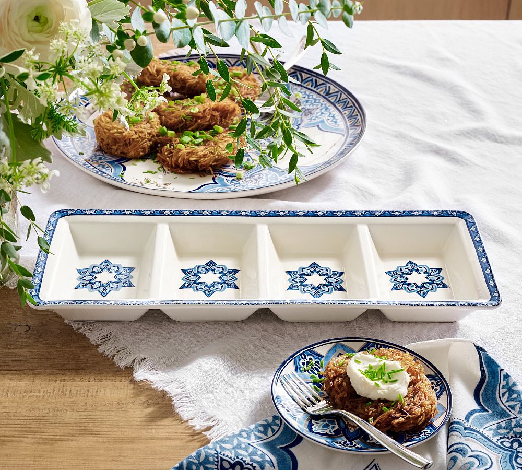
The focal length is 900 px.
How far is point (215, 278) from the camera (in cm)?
78.6
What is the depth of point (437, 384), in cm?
67.0
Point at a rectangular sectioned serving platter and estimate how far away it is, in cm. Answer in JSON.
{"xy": [264, 264], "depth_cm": 76.8}
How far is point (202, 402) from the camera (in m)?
0.683
